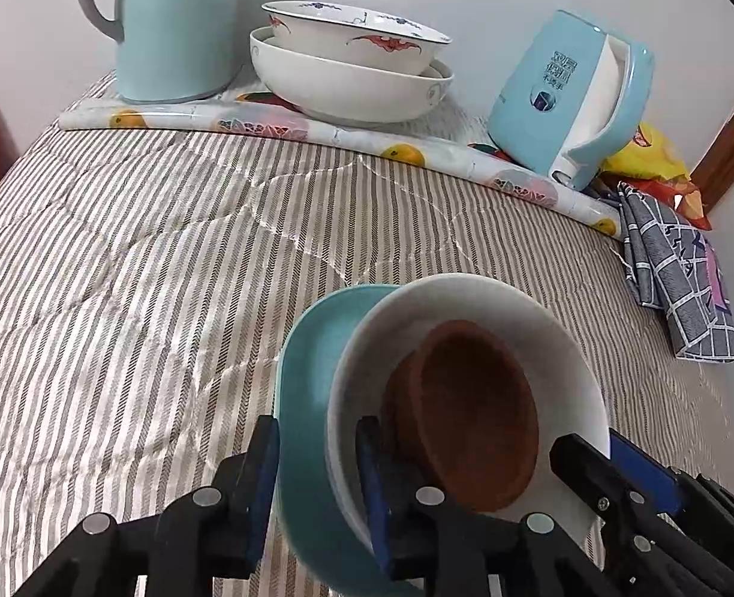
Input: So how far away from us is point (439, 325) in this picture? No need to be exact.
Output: 133 mm.
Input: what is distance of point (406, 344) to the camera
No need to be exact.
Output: 139 mm.
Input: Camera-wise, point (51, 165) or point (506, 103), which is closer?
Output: Point (51, 165).
